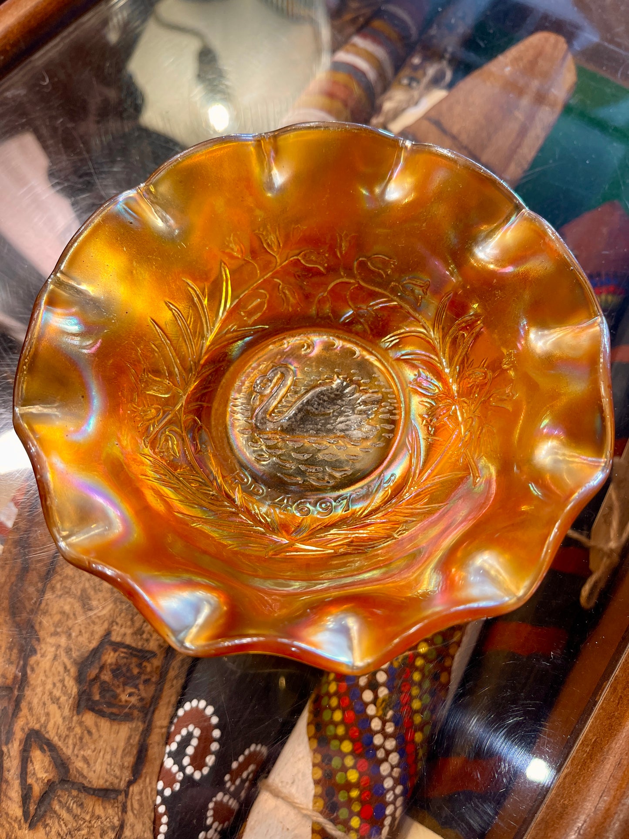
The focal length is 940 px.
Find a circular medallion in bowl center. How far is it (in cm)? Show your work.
Position in the image: (312, 413)
Edge pixels: (228, 421), (399, 404)
Size in pixels = √((399 - 228)² + (421 - 404)²) = 172 px
Actual size ≈ 4.6 cm
Distance = focal length · actual size / size in pixels = 940 · 4.6 / 172 = 25.1 cm
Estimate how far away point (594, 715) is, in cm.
22.6
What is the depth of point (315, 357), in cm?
26.0
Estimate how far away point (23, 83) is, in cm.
27.2
